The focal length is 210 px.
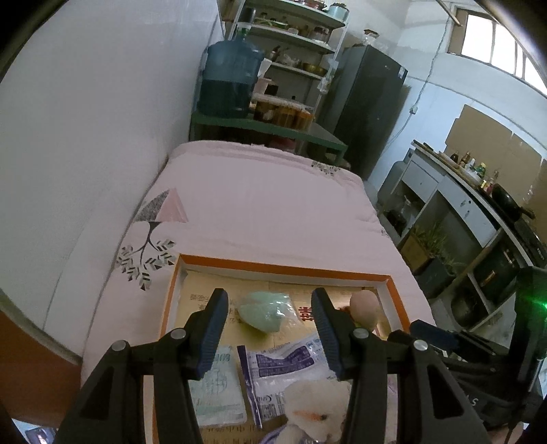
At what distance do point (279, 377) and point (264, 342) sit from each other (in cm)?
5.4

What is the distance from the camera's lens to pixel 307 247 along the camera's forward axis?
330 millimetres

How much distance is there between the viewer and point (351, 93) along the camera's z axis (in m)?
1.523

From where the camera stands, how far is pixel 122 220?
10.45 inches

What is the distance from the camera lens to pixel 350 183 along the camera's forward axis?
56.2cm

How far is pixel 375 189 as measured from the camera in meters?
2.186

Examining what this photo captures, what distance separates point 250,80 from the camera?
0.767m

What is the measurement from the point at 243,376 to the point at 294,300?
0.121 metres

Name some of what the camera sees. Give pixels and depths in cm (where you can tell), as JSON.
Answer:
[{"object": "beige egg-shaped toy", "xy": [365, 307], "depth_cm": 22.6}, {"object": "pink quilt", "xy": [260, 205], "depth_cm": 37.9}, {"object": "orange-rimmed cardboard box", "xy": [284, 270], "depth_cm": 24.6}, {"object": "blue water bottle", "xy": [231, 82]}, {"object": "white plush", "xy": [315, 406], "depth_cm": 11.1}]

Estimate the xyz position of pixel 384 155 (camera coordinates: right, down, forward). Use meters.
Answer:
(1.302, -0.953, 2.032)

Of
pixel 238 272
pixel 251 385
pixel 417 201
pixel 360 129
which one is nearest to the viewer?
pixel 251 385

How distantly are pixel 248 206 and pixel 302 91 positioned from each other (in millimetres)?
2134

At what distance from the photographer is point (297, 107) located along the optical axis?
88.2 centimetres

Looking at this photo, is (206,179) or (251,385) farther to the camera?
(206,179)

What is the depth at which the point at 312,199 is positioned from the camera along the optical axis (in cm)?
44.5

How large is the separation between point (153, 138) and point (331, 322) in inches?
18.23

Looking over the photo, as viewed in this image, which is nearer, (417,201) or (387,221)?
(417,201)

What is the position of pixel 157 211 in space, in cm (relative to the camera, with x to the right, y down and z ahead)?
(-18.3, -4.4, 30.0)
